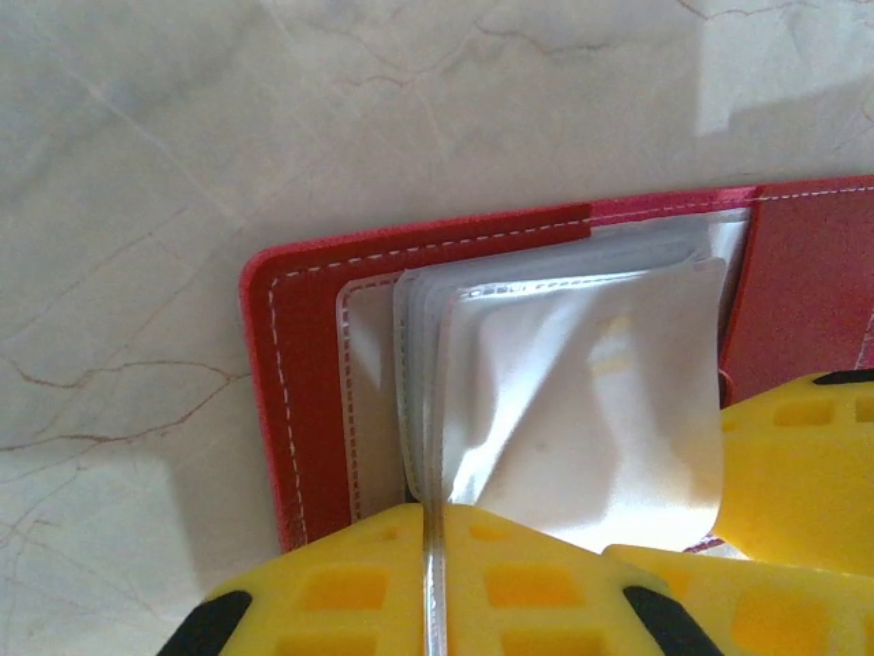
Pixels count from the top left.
vertical error from the tool axis to the card holder at column 303, row 369, wrist view: 33 mm up
the card holder at column 303, row 369 lateral side vs the fingertips: left
